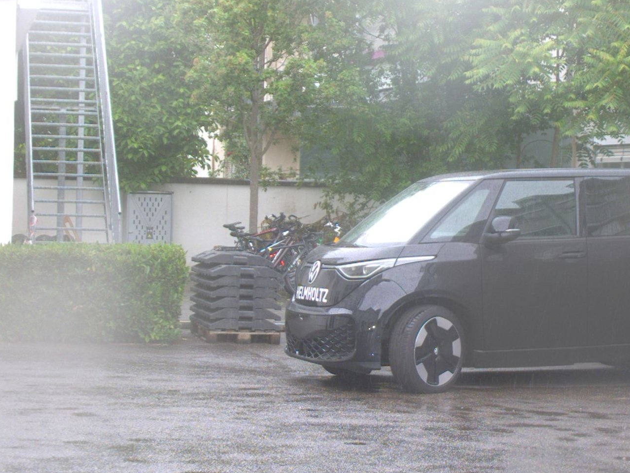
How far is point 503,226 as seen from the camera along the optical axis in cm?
1404

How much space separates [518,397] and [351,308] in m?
1.58

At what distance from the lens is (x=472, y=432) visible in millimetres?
11073

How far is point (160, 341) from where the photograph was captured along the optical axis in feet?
57.6

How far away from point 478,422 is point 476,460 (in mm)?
1896

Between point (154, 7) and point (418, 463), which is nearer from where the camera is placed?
point (418, 463)

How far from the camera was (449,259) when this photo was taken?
13.9 metres

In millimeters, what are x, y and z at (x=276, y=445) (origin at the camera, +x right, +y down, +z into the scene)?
(-233, 1256, 10188)

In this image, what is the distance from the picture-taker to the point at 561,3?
2522 cm

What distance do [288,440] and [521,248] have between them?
14.2 feet

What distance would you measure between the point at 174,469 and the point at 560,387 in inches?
223

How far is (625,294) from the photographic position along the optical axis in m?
14.4

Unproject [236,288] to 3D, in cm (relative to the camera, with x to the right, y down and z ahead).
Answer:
(-84, 55, 1808)

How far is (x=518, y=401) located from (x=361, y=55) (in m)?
15.3

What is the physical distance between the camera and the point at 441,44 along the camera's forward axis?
1031 inches

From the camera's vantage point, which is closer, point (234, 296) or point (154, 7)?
point (234, 296)

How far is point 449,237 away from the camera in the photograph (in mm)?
14032

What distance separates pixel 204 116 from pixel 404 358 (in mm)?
16861

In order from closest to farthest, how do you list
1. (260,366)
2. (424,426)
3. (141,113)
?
(424,426)
(260,366)
(141,113)

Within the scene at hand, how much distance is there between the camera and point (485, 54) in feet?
83.0

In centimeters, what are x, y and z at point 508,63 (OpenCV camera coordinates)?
(275, -245, 2404)

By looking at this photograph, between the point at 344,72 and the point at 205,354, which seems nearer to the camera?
the point at 205,354

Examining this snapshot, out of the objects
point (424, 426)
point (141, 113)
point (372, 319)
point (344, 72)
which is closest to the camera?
point (424, 426)
